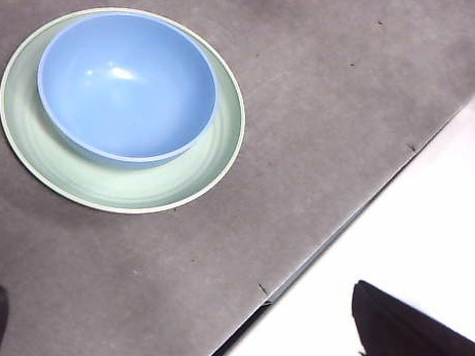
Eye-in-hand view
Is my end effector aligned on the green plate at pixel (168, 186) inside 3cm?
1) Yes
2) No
2
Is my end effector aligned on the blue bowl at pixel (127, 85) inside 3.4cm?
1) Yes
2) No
2
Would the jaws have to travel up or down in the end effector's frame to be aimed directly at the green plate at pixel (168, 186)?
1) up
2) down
2
